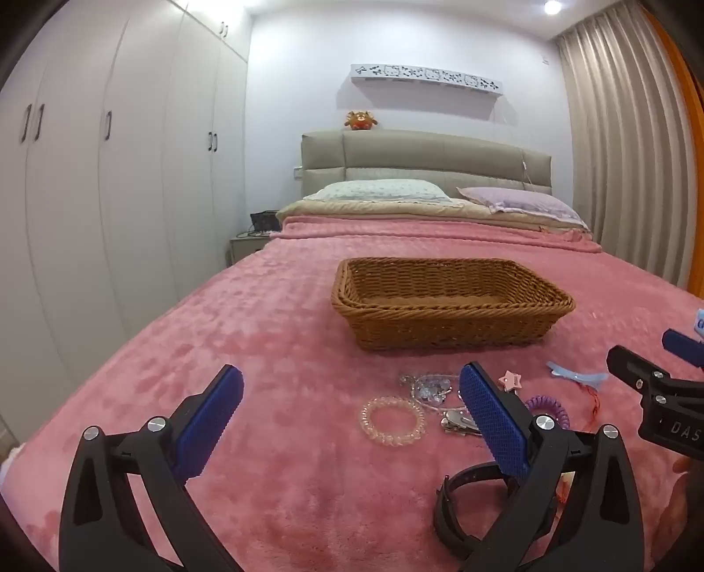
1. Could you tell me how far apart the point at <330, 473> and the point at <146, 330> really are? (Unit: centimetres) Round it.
~33 centimetres.
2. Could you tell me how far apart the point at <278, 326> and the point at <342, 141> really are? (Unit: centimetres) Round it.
~164 centimetres.
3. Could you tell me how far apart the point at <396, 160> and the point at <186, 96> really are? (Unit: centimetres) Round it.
~137 centimetres.
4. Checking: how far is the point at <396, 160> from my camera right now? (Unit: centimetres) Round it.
~162 centimetres.
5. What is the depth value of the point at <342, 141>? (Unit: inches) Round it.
~63 inches.
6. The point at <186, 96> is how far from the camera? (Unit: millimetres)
~976 millimetres.
